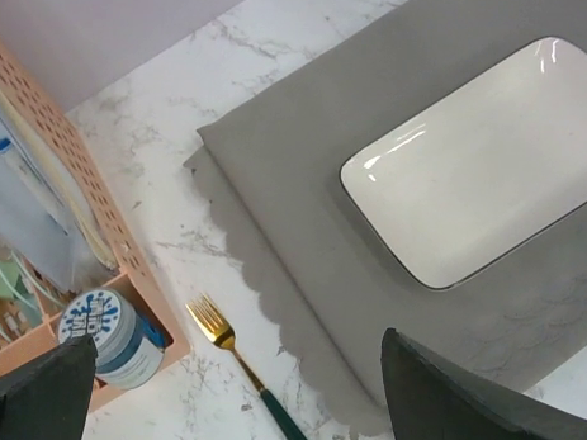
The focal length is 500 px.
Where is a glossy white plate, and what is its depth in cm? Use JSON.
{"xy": [540, 133], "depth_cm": 45.2}
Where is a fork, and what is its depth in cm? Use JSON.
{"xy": [213, 323], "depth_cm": 48.2}
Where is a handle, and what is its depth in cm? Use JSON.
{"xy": [294, 435], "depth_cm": 42.9}
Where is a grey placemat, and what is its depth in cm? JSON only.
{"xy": [515, 321], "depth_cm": 41.7}
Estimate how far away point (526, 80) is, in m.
0.463
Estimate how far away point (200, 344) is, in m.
0.481
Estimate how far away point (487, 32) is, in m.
0.505
